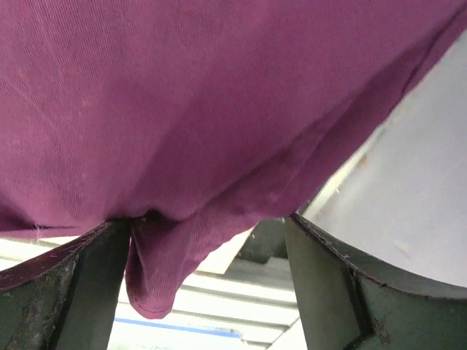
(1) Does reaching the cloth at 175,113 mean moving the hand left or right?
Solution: I'm going with left.
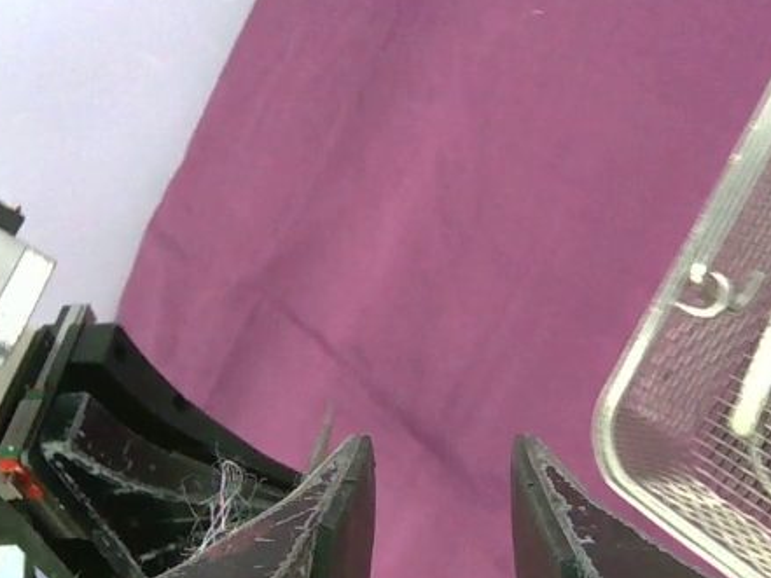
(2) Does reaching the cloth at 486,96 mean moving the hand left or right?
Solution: I'm going with right.
